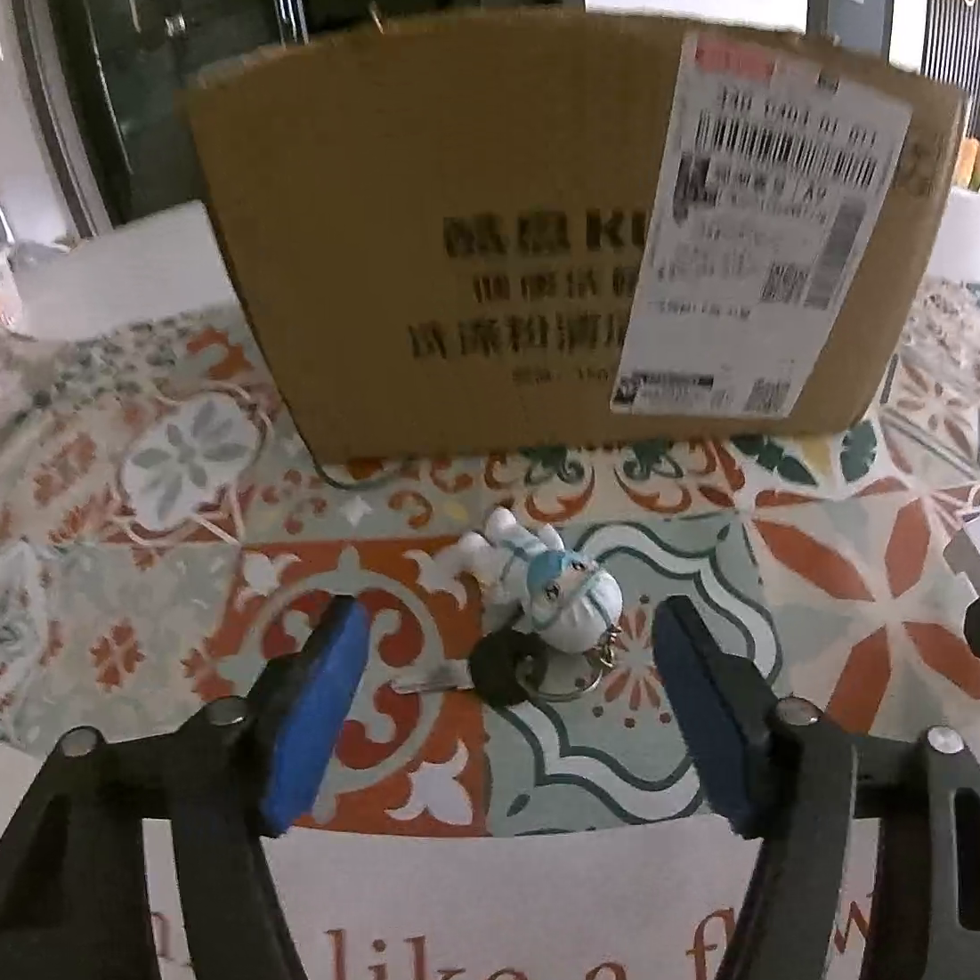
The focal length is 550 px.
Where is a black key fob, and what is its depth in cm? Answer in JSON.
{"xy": [512, 654], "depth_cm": 15.2}
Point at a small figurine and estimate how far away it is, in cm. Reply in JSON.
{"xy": [570, 602], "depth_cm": 14.1}
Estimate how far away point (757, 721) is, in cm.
7.2
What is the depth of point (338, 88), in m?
0.108
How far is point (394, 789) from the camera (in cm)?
13.1
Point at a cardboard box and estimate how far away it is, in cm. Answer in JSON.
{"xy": [433, 196], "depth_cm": 13.3}
